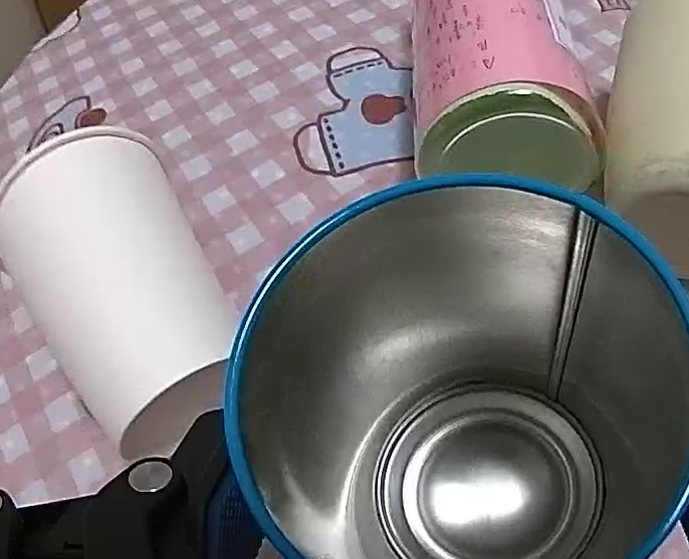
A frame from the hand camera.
Input: What depth does the camera see the white paper cup at pixel x=104, y=274 at? I need it in cm. Answer in JSON.
Output: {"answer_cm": 17}
Input: In this picture, how far from the camera is the surface at x=88, y=146? I need it in cm. Answer in JSON.
Output: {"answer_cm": 18}
Input: I wonder if the blue cup at pixel x=471, y=404 is further away from the camera than the surface at x=615, y=460. Answer in JSON.
Output: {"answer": true}
Input: the depth at the surface at x=75, y=70? I need it in cm. Answer in JSON.
Output: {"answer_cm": 31}
